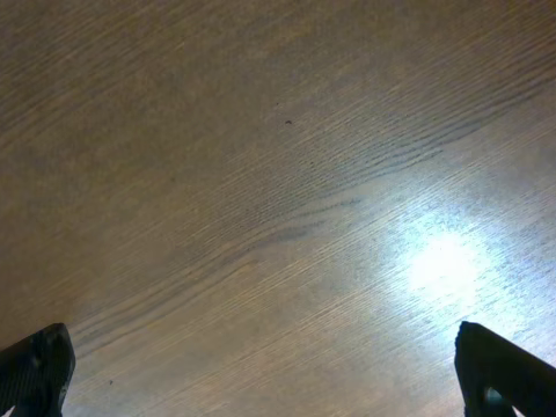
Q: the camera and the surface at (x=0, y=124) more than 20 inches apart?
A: no
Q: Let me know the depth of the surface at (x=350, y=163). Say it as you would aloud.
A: twelve inches
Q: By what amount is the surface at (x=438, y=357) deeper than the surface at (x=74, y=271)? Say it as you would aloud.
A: three inches
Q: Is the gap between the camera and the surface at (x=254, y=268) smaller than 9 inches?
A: no
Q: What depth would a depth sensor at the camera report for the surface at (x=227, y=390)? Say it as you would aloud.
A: thirteen inches
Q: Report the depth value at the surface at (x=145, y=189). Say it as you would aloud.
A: eleven inches
